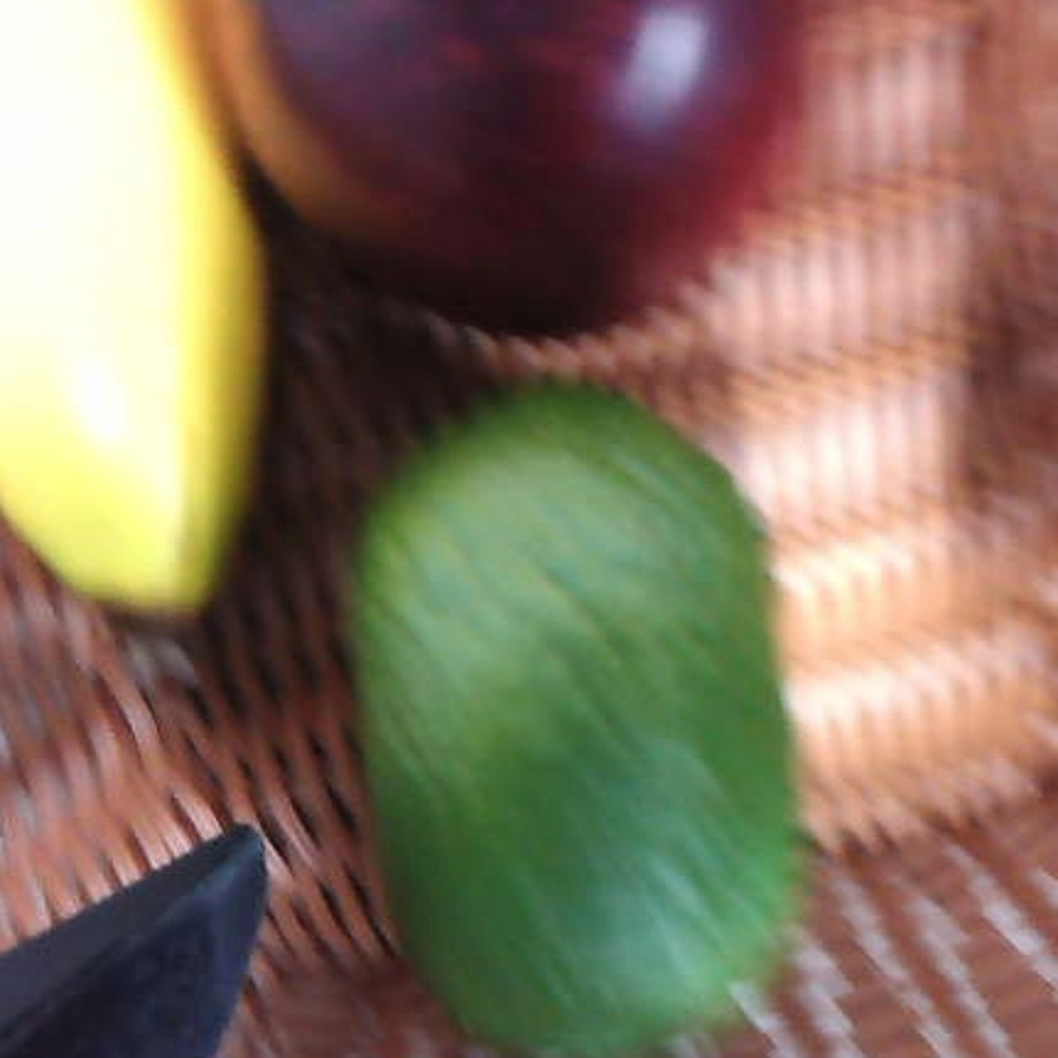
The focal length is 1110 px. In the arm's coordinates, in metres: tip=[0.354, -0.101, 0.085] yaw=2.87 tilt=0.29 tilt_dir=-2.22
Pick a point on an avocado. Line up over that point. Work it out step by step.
Avocado: at (573, 732)
Spot straight below the gripper: (692, 850)
Error right in the picture ≈ -0.012 m
Error up in the picture ≈ 0.014 m
Picture right, in the arm's axes = (cos(yaw), sin(yaw)) = (cos(2.87), sin(2.87)) = (-0.963, 0.268)
Picture up, in the arm's axes = (-sin(yaw), cos(yaw)) = (-0.268, -0.963)
Move = error right × picture right + error up × picture up = -0.012 × (-0.963, 0.268) + 0.014 × (-0.268, -0.963) = (0.008, -0.017) m
Goal = tip + move = (0.354, -0.101) + (0.008, -0.017) = (0.362, -0.118) m
Length of the move = √(0.008² + (-0.017)²) = 0.019 m
Already lined up (within 0.02 m)? 0.019 < 0.02, so yes
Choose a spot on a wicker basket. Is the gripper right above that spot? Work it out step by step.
Wicker basket: at (985, 484)
Spot straight below the gripper: (692, 850)
Error right in the picture ≈ 0.056 m
Error up in the picture ≈ 0.041 m
Picture right, in the arm's axes = (cos(yaw), sin(yaw)) = (cos(2.87), sin(2.87)) = (-0.963, 0.268)
Picture up, in the arm's axes = (-sin(yaw), cos(yaw)) = (-0.268, -0.963)
Move = error right × picture right + error up × picture up = 0.056 × (-0.963, 0.268) + 0.041 × (-0.268, -0.963) = (-0.065, -0.024) m
Goal = tip + move = (0.354, -0.101) + (-0.065, -0.024) = (0.289, -0.125) m
Length of the move = √((-0.065)² + (-0.024)²) = 0.069 m
Lined up (within 0.02 m)? 0.069 ≥ 0.02, so no
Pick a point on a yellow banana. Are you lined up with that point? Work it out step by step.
Yellow banana: at (79, 315)
Spot straight below the gripper: (692, 850)
Error right in the picture ≈ -0.064 m
Error up in the picture ≈ 0.059 m
Picture right, in the arm's axes = (cos(yaw), sin(yaw)) = (cos(2.87), sin(2.87)) = (-0.963, 0.268)
Picture up, in the arm's axes = (-sin(yaw), cos(yaw)) = (-0.268, -0.963)
Move = error right × picture right + error up × picture up = -0.064 × (-0.963, 0.268) + 0.059 × (-0.268, -0.963) = (0.046, -0.074) m
Goal = tip + move = (0.354, -0.101) + (0.046, -0.074) = (0.400, -0.175) m
Length of the move = √(0.046² + (-0.074)²) = 0.087 m
Lined up (within 0.02 m)? 0.087 ≥ 0.02, so no
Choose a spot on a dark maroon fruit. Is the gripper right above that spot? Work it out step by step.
Dark maroon fruit: at (521, 119)
Spot straight below the gripper: (692, 850)
Error right in the picture ≈ -0.017 m
Error up in the picture ≈ 0.075 m
Picture right, in the arm's axes = (cos(yaw), sin(yaw)) = (cos(2.87), sin(2.87)) = (-0.963, 0.268)
Picture up, in the arm's axes = (-sin(yaw), cos(yaw)) = (-0.268, -0.963)
Move = error right × picture right + error up × picture up = -0.017 × (-0.963, 0.268) + 0.075 × (-0.268, -0.963) = (-0.004, -0.077) m
Goal = tip + move = (0.354, -0.101) + (-0.004, -0.077) = (0.350, -0.178) m
Length of the move = √((-0.004)² + (-0.077)²) = 0.077 m
Lined up (within 0.02 m)? 0.077 ≥ 0.02, so no
